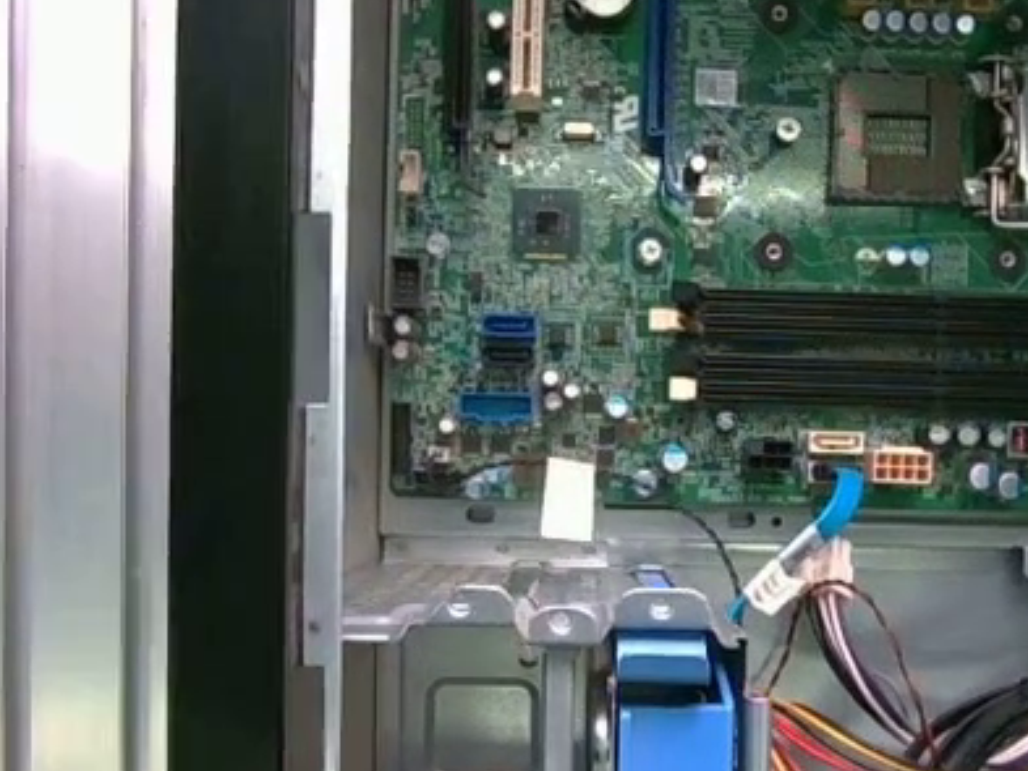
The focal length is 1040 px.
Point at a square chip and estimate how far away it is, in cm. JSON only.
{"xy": [898, 152], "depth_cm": 33.2}
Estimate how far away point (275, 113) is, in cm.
16.9
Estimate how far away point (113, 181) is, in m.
0.34
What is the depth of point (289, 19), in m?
0.17
